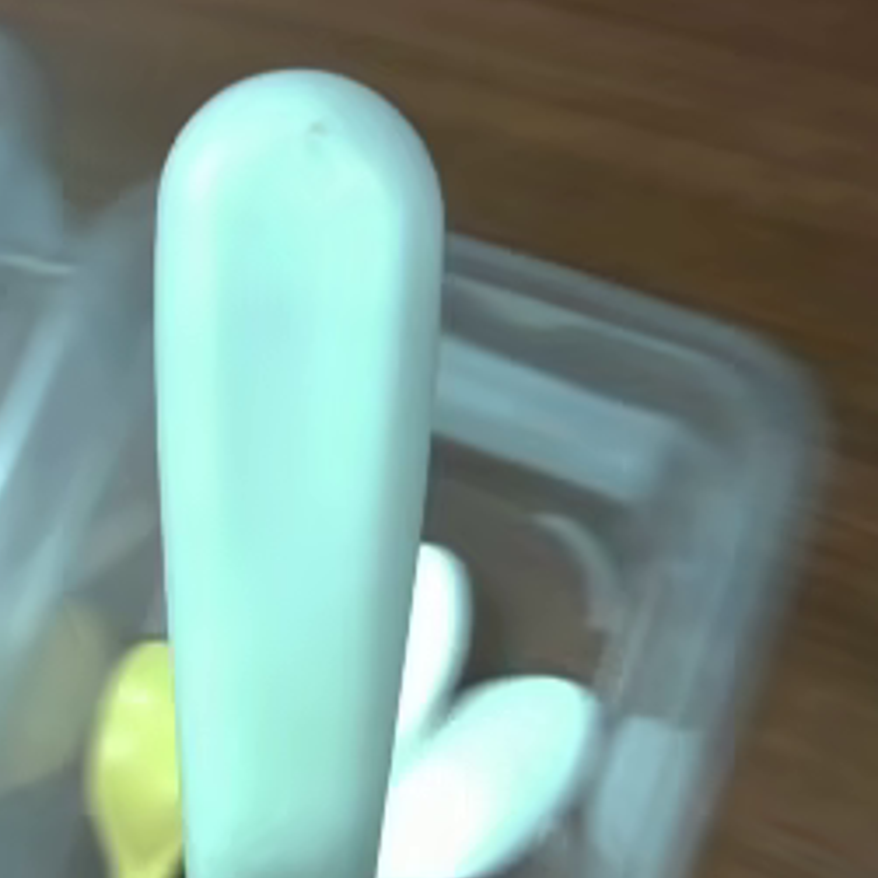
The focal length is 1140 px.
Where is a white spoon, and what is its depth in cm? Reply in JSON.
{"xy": [484, 781], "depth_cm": 26.0}
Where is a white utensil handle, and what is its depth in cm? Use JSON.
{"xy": [306, 477], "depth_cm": 8.2}
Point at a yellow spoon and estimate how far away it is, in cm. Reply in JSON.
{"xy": [134, 736], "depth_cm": 27.7}
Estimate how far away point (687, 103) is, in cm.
29.8
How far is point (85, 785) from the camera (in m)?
0.29
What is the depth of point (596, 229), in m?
0.30
